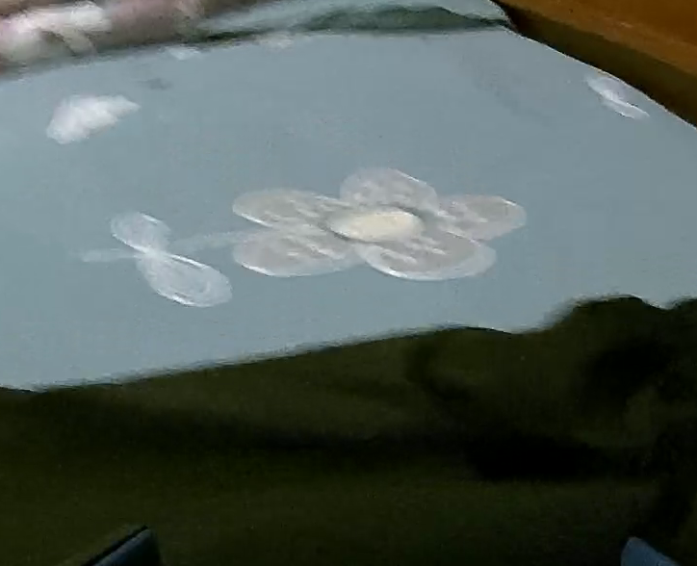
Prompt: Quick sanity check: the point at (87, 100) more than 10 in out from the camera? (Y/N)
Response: Y.

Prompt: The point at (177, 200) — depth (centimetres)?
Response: That's 43.1 cm.

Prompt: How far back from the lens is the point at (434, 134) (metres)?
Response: Its depth is about 0.525 m.

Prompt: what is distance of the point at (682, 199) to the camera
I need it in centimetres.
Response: Its depth is about 41.0 cm.

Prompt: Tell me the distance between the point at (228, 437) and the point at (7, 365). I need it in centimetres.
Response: Roughly 13.8 cm.

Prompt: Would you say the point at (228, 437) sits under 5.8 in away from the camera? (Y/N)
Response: N.

